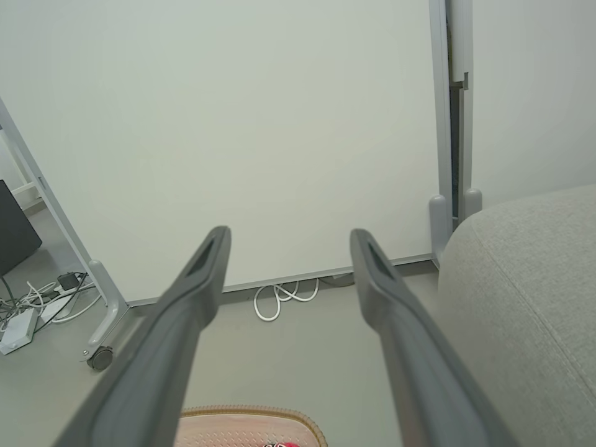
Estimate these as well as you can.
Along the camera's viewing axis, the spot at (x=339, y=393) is 60.7 cm out.
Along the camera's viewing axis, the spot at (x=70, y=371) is 83.5 cm out.
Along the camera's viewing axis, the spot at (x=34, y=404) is 75.5 cm out.
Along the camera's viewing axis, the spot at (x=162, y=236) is 81.9 cm out.
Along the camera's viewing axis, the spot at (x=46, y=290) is 124.0 cm out.
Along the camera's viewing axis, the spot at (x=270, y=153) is 69.8 cm out.
